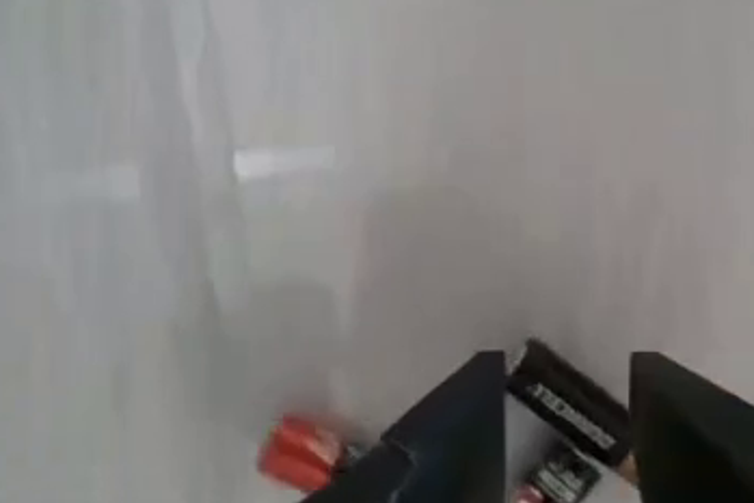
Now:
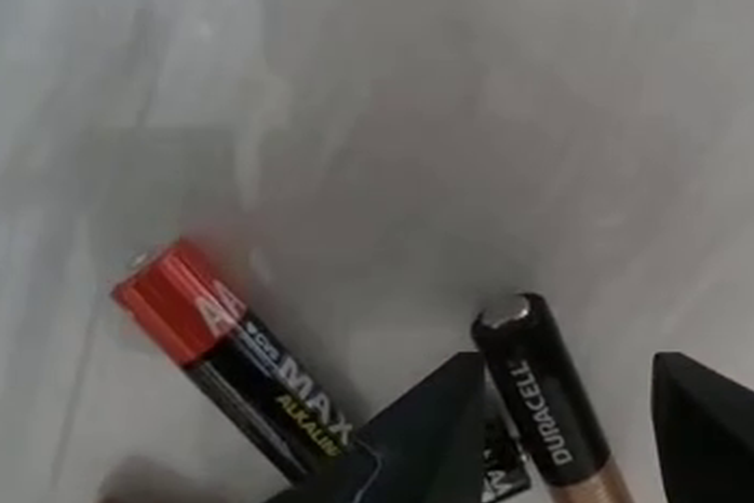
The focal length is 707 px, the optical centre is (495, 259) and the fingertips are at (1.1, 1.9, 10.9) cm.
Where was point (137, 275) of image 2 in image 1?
[265, 443]
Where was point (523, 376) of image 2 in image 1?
[544, 394]
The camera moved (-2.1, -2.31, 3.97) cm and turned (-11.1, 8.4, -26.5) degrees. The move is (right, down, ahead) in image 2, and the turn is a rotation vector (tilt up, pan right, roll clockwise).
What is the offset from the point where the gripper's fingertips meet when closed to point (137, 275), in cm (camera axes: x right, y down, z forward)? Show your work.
Match in image 1: (265, 443)
Lens distortion: small
Corrected for the turn = (265, 443) rotated by (11.1, -8.4, 26.5) degrees = (121, 163)
Shift in y = 163 − 275 = -112 px
Pixels from centre = 163 − 259 = -96 px
Depth = (focal length × move down − pixels from centre × move ahead) / shift = (707 × (-2.31) − (-96) × 3.97) / (-112) = (-1633.17 − (-381.12)) / (-112) = -1252.05 / (-112) = 11.2 cm
Right of the camera = (x − centre x) × depth / focal length = (137 − 495) × 11.2 / 707 = -5.7 cm
Down from the camera = (y − centre y) × depth / focal length = (275 − 259) × 11.2 / 707 = 0.3 cm
From the fingertips = (right, down, depth) − fingertips = (-5.7, 0.3, 11.2) − (1.1, 1.9, 10.9) = (-6.8, -1.6, 0.3) cm
Between the fingers? no
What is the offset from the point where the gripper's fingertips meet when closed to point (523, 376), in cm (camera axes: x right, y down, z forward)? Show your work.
Match in image 1: (544, 394)
Lens distortion: small
Corrected for the turn = (544, 394) rotated by (11.1, -8.4, 26.5) degrees = (410, 244)
Shift in y = 244 − 376 = -132 px
Pixels from centre = 244 − 259 = -15 px
Depth = (focal length × move down − pixels from centre × move ahead) / shift = (707 × (-2.31) − (-15) × 3.97) / (-132) = (-1633.17 − (-59.55)) / (-132) = -1573.62 / (-132) = 11.9 cm
Right of the camera = (x − centre x) × depth / focal length = (523 − 495) × 11.9 / 707 = 0.5 cm
Down from the camera = (y − centre y) × depth / focal length = (376 − 259) × 11.9 / 707 = 2.0 cm
From the fingertips = (right, down, depth) − fingertips = (0.5, 2.0, 11.9) − (1.1, 1.9, 10.9) = (-0.6, 0.1, 1.0) cm
Between the fingers? maybe
